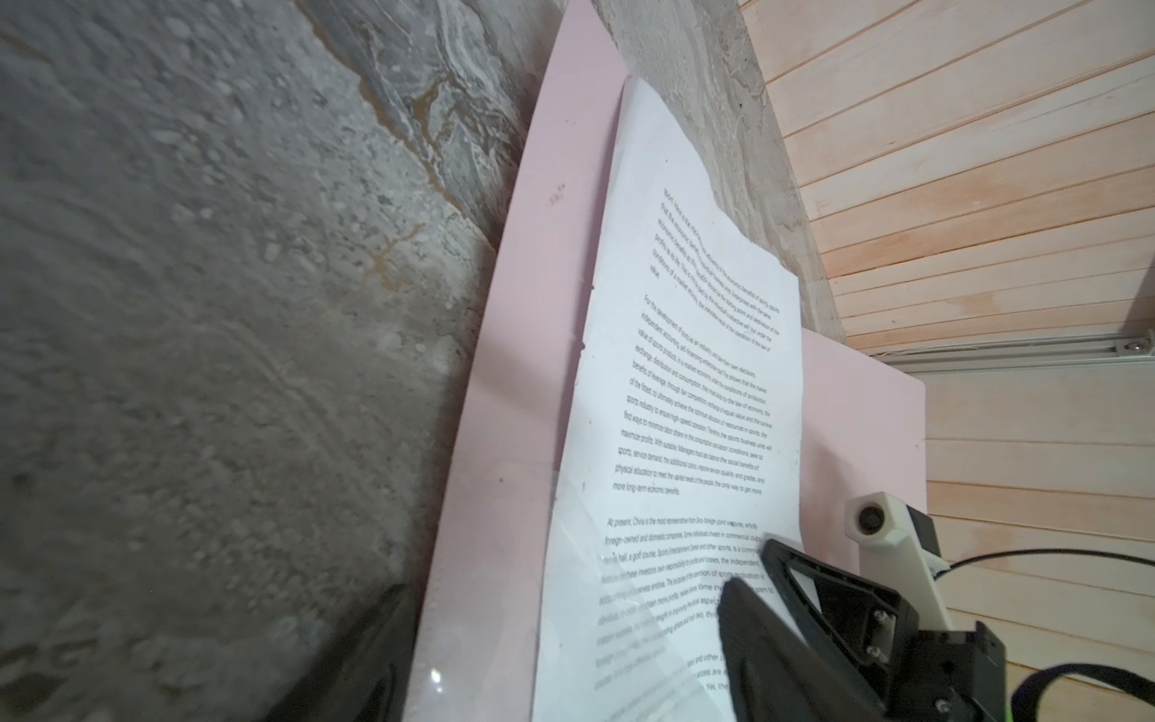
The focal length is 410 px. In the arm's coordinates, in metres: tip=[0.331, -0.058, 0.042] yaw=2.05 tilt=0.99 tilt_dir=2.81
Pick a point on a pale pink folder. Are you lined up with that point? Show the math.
Pale pink folder: at (475, 655)
Where the gripper would land if lowered vertically: (489, 579)
Error right in the picture ≈ -0.003 m
Error up in the picture ≈ -0.017 m
Picture right, in the arm's axes = (cos(yaw), sin(yaw)) = (cos(2.05), sin(2.05)) = (-0.461, 0.887)
Picture up, in the arm's axes = (-sin(yaw), cos(yaw)) = (-0.887, -0.461)
Move = error right × picture right + error up × picture up = -0.003 × (-0.461, 0.887) + (-0.017) × (-0.887, -0.461) = (0.016, 0.005) m
New position = tip + move = (0.331, -0.058) + (0.016, 0.005) = (0.347, -0.053) m
Distance to move = √(0.016² + 0.005²) = 0.017 m
Lined up (within 0.02 m)? 0.017 < 0.02, so yes
